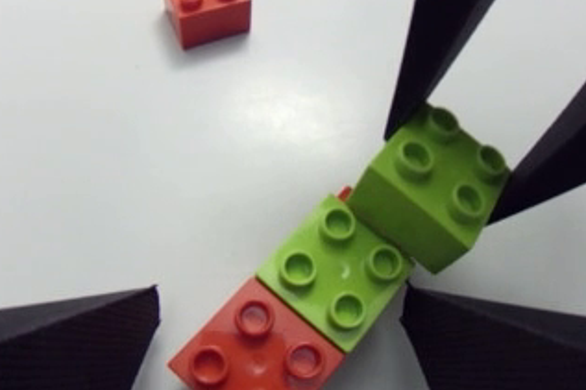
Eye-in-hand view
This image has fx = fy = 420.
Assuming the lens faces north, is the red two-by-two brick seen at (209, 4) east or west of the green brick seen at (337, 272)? west
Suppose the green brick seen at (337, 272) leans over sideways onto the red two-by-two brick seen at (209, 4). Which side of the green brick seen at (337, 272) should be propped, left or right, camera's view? left
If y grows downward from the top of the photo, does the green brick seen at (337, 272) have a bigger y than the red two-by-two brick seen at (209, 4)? yes
